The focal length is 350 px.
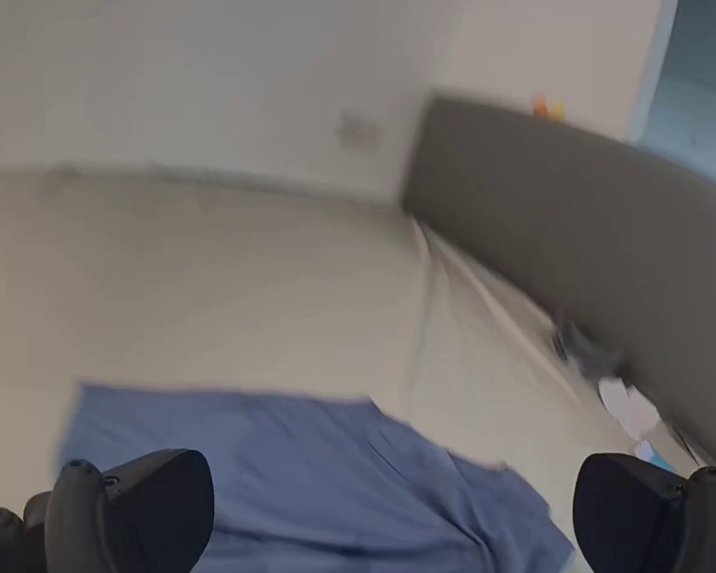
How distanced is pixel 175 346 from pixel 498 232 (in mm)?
903

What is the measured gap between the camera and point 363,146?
1307mm

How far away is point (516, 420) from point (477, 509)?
0.206m

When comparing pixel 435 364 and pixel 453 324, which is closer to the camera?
pixel 435 364

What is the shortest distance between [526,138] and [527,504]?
933 millimetres

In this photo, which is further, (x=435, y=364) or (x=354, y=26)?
(x=354, y=26)

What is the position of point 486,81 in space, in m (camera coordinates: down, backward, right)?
(-0.761, -1.071, 0.454)

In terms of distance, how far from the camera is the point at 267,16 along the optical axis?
0.913m

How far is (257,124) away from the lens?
3.650ft

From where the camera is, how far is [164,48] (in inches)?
33.07

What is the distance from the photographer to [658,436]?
0.488 metres

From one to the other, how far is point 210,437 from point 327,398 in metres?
0.173

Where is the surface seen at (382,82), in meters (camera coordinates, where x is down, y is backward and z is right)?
(-0.791, -1.191, 0.078)

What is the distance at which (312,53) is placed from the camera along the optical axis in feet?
3.423

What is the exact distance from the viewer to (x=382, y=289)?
821 millimetres

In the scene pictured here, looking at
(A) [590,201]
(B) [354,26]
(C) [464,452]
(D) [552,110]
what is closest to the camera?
(C) [464,452]

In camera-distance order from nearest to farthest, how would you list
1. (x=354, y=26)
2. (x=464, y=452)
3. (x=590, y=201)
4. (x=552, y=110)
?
(x=464, y=452) → (x=590, y=201) → (x=552, y=110) → (x=354, y=26)

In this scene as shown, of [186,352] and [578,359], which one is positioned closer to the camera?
[186,352]

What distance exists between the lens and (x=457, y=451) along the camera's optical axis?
0.430m

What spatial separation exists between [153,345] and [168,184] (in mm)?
839

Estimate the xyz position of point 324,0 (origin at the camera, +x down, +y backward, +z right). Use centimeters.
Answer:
(-99.7, -94.4, -14.7)

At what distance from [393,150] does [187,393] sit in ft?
4.062

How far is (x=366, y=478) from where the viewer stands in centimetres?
36.7
